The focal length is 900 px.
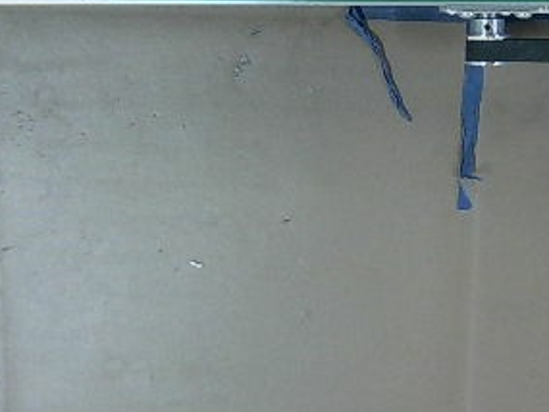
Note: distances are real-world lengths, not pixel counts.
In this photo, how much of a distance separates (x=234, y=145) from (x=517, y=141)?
0.477 feet

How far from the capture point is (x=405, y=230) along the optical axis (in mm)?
464

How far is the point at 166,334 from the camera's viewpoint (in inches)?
19.38

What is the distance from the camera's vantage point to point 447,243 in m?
0.463

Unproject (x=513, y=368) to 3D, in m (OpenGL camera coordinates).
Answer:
(0.127, -0.087, -0.472)

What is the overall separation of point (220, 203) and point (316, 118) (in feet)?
0.220

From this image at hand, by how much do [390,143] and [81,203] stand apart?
16.3 cm

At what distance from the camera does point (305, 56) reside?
0.452 m

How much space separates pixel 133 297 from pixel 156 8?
15.2cm

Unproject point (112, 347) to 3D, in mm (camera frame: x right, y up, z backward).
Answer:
(-85, -75, -497)

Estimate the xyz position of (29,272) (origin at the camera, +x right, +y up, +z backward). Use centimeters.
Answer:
(-12.7, -3.4, -49.4)

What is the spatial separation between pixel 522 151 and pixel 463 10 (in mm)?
105

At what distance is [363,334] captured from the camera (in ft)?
1.570

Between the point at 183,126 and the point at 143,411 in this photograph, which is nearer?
the point at 183,126

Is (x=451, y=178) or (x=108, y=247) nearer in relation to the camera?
(x=451, y=178)

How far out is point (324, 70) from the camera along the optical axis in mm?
452

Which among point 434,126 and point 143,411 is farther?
point 143,411

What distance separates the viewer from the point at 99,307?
494 mm

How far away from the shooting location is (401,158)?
456 millimetres

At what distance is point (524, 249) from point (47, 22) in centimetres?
27.0

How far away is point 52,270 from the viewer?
49.3 cm
